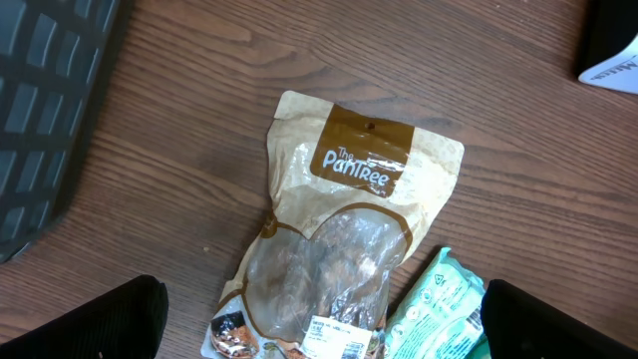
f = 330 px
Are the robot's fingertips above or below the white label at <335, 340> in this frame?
above
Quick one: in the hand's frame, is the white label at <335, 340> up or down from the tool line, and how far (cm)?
down: 14.8 cm
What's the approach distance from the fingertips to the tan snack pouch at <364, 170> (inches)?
about 6.2 in
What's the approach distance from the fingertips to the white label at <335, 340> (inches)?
about 3.9 in
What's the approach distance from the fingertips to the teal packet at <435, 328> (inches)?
about 4.6 in
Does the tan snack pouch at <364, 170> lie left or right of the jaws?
right
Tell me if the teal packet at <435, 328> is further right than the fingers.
yes
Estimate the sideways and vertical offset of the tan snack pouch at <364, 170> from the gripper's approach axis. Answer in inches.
right: 1.4 in, down: 1.2 in
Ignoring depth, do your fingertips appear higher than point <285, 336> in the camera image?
yes
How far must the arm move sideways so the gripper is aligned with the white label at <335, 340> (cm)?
right: 1.2 cm
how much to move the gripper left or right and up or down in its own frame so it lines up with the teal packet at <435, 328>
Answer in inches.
right: 3.8 in, down: 6.2 in
